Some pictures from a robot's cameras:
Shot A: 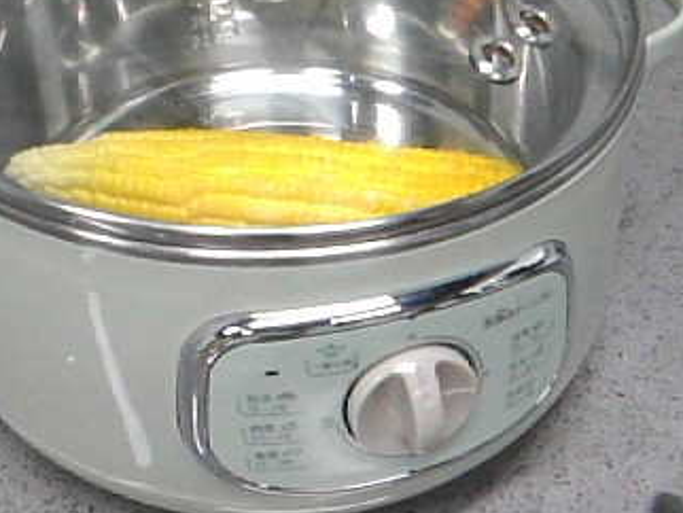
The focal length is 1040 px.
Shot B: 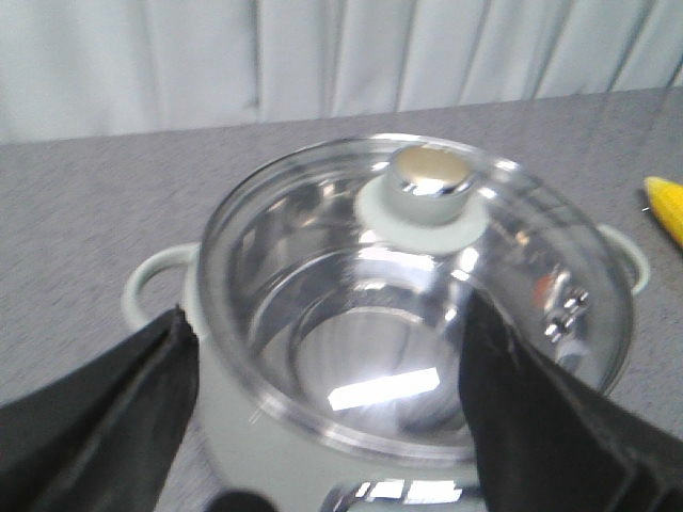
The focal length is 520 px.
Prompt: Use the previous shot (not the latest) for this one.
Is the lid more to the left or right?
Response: left

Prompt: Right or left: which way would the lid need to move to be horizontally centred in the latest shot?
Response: left

